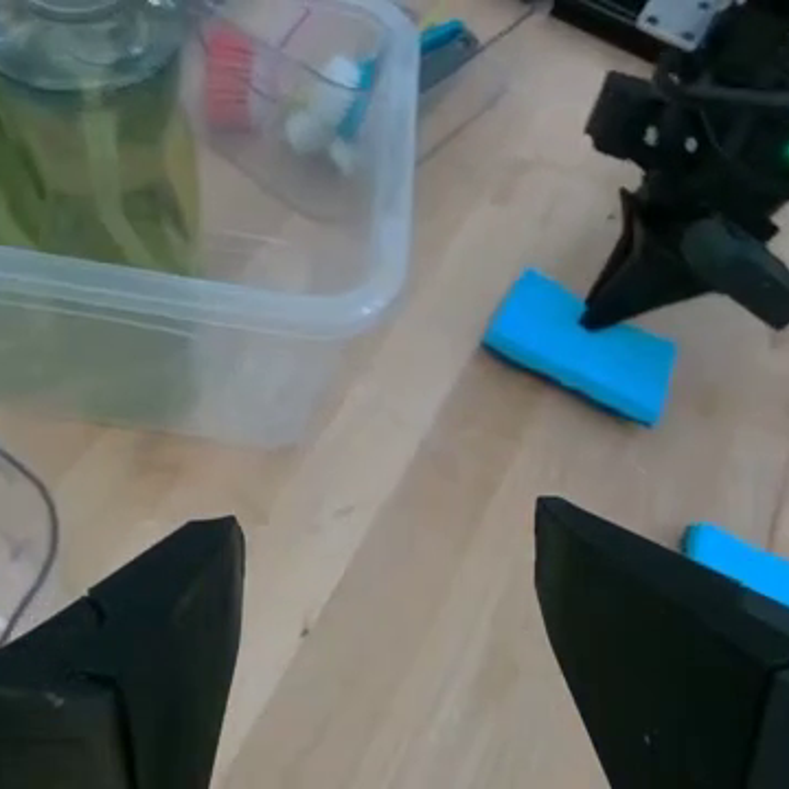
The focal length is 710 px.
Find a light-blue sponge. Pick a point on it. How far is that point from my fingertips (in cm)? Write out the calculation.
Where the fingertips would meet: pixel (380, 526), depth ≈ 11.0 cm
Light-blue sponge: pixel (612, 362), depth ≈ 39.7 cm
Forward = object depth − fingertip depth = 39.7 − 11.0 = 28.7 cm
Right of the fingertips ≈ 15.7 cm
Down from the fingertips ≈ -4.1 cm
Total distance = √(forward² + right² + down²) = √(28.7² + 15.7² + (-4.1)²) = 33.0 cm
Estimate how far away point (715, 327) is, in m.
0.450
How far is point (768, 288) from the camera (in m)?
0.310
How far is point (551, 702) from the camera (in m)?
0.324
